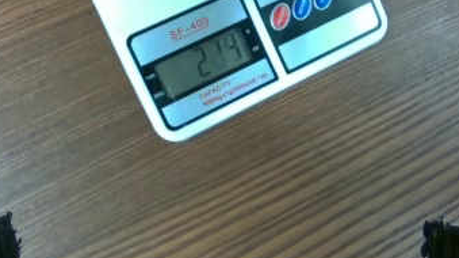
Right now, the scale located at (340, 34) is 186 millimetres from the gripper tips.
